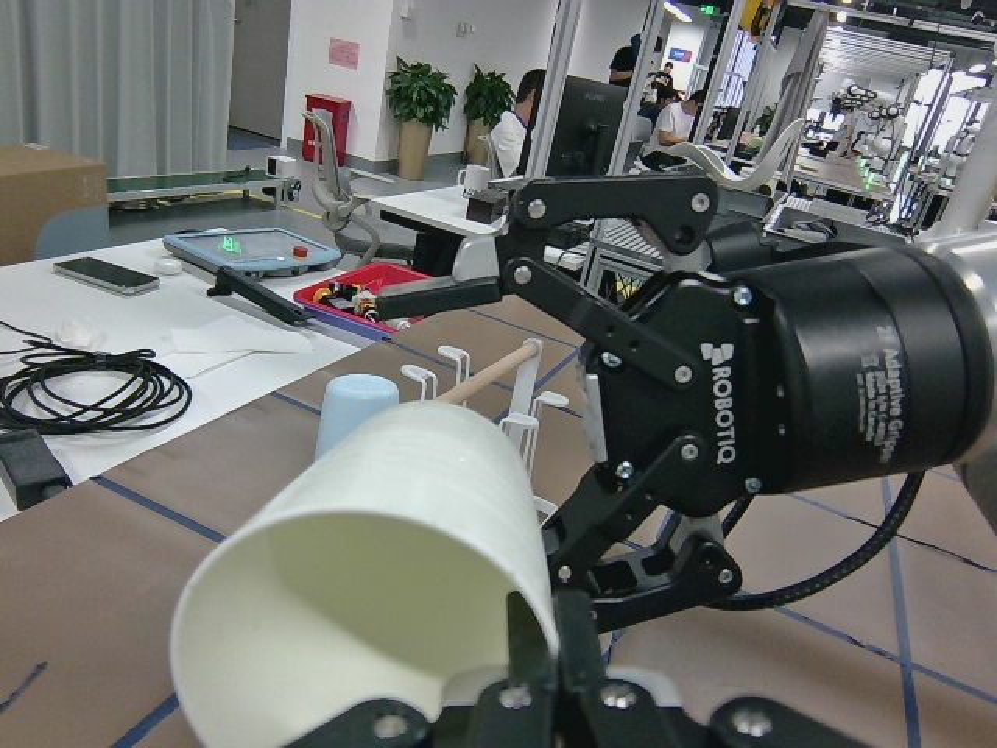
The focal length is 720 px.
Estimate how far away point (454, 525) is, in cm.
13.9
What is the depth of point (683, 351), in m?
0.221
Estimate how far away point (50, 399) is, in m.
0.884
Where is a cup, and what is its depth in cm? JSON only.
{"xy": [362, 588], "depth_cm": 20.2}
